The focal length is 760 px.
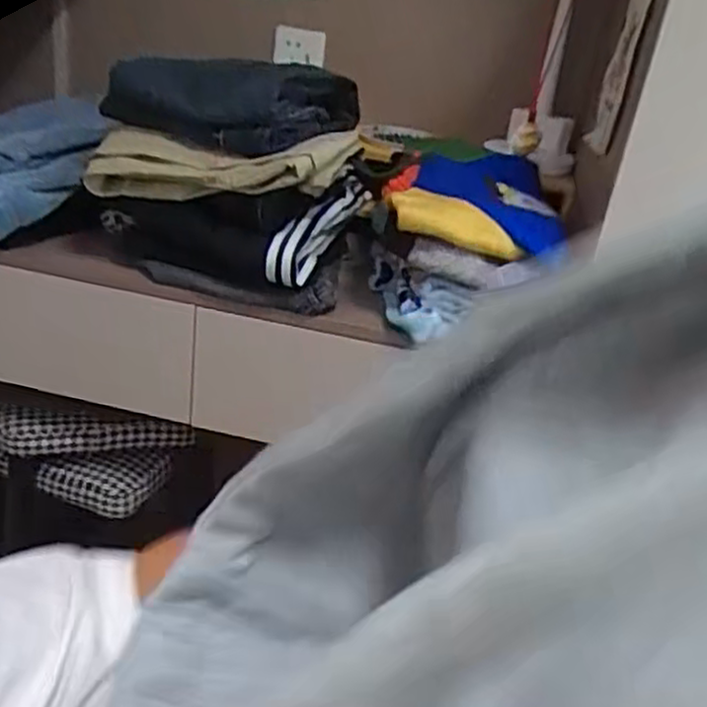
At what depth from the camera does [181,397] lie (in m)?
1.00

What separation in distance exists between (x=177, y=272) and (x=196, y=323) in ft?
0.23

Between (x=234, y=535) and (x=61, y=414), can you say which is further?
(x=61, y=414)

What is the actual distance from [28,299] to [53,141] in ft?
0.68

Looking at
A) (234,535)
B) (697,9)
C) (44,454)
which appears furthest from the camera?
(44,454)

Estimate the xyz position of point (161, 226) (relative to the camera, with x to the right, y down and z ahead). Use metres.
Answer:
(-0.236, -0.156, 0.933)

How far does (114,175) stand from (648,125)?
0.60 m

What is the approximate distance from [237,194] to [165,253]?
148mm

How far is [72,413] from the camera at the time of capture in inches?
45.17

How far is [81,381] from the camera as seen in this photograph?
1.01 meters

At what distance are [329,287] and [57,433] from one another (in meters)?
0.50

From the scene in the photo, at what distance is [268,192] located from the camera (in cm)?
84.9

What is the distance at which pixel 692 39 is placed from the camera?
2.419ft

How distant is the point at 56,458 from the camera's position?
3.757 feet

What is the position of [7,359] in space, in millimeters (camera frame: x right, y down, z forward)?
(-460, 9, 1010)

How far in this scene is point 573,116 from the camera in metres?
1.12

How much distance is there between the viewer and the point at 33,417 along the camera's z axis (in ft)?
3.73

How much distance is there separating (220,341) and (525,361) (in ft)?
2.56

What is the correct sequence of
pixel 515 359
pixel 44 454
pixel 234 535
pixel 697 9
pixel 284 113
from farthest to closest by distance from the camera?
pixel 44 454 → pixel 284 113 → pixel 697 9 → pixel 234 535 → pixel 515 359

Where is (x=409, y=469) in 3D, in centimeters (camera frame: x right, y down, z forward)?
(1.9, 3.9, 25.7)

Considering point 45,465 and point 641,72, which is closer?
point 641,72

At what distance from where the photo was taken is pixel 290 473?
24.5 cm

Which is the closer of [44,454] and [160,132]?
[160,132]
